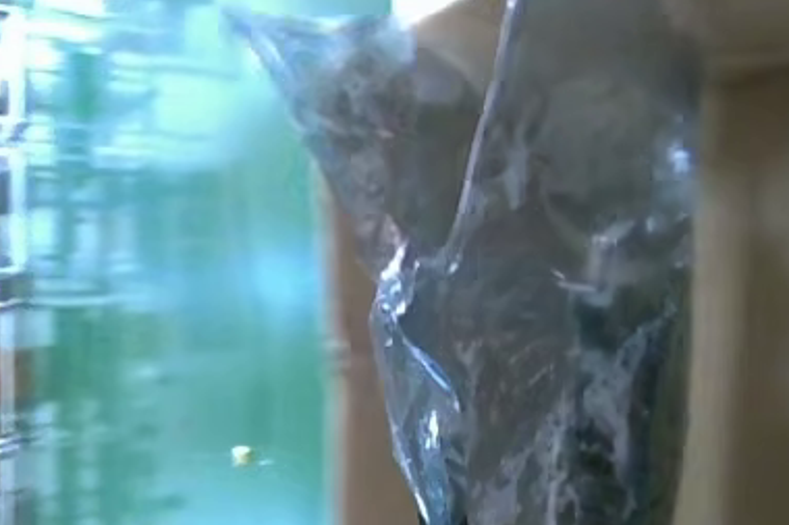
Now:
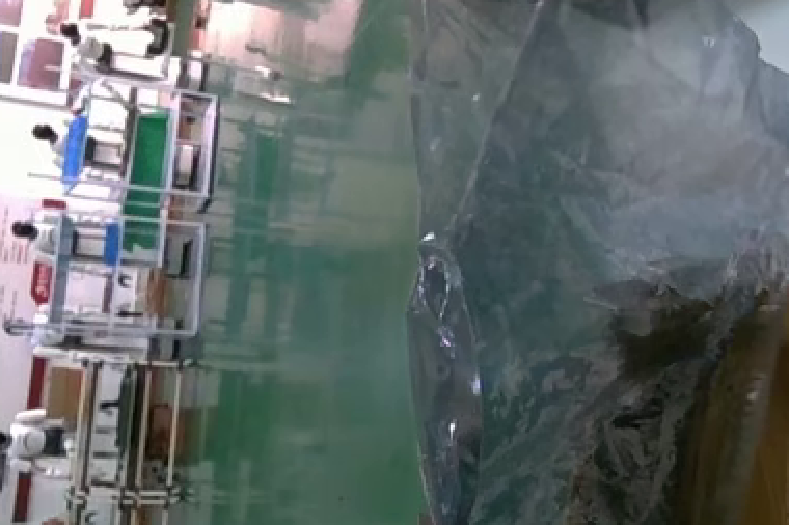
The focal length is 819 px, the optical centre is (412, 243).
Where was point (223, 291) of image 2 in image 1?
[48, 223]
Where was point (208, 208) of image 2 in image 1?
[23, 134]
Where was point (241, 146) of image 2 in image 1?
[55, 65]
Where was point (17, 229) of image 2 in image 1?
out of view
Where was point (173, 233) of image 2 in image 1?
out of view
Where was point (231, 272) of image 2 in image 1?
[55, 203]
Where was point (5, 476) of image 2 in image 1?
out of view
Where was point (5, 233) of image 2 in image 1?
out of view
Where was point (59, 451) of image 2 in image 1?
out of view
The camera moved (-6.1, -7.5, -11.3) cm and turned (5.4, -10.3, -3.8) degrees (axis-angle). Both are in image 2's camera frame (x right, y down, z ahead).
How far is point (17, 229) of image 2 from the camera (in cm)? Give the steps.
Match in image 1: out of view, so can't triangulate
Depth ~ 621.5 cm
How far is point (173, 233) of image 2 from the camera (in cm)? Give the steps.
Match in image 1: out of view, so can't triangulate
Depth ~ 628.7 cm
